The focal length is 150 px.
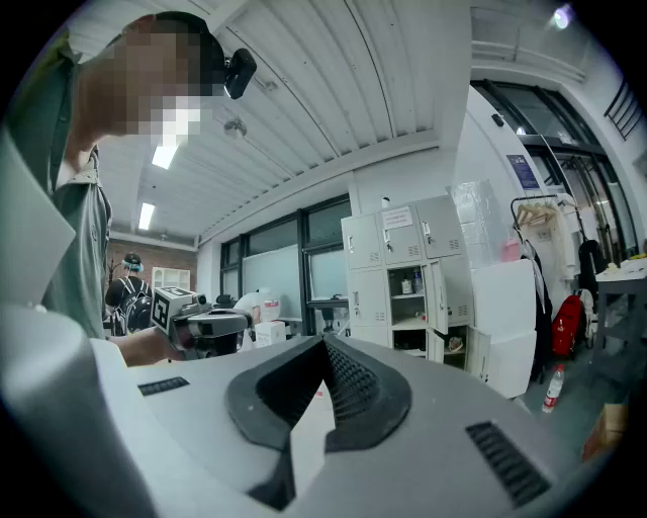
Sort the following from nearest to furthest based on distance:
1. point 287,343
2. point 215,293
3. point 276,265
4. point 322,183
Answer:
point 287,343 < point 322,183 < point 276,265 < point 215,293

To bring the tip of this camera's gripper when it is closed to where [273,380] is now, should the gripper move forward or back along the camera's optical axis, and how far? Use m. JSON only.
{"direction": "back", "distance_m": 0.052}

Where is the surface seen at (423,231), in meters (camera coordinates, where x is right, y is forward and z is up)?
(0.700, 0.966, 0.208)

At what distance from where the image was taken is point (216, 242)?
3563mm

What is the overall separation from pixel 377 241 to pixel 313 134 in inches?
54.91

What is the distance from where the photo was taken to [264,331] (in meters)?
1.749

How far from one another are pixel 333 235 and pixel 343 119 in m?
1.470

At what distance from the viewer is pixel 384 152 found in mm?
1498

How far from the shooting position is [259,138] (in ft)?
4.446

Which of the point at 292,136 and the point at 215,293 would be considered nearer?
the point at 292,136

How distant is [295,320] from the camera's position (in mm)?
2219

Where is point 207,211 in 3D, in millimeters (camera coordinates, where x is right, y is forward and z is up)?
(-2390, 2619, 998)

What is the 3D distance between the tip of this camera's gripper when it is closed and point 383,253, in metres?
1.087

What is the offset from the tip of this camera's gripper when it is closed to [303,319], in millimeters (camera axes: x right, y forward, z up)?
(-288, 2007, -793)

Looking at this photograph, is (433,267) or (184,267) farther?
(184,267)

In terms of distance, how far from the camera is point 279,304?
200.8 centimetres

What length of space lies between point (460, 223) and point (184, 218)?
4411mm

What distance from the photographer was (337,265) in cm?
211.1

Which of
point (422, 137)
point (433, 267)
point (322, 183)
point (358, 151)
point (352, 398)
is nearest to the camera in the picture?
point (352, 398)

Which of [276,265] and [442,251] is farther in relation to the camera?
[276,265]

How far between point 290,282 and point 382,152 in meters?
2.237

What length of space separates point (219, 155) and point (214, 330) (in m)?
2.173

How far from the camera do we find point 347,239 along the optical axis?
1248mm

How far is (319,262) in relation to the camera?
224.2 centimetres

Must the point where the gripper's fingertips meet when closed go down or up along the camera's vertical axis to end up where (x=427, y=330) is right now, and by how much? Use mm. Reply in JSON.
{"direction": "down", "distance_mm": 421}

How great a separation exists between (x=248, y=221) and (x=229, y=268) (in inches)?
52.50

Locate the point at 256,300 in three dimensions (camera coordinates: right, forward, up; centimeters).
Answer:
(-86.1, 181.3, -51.3)
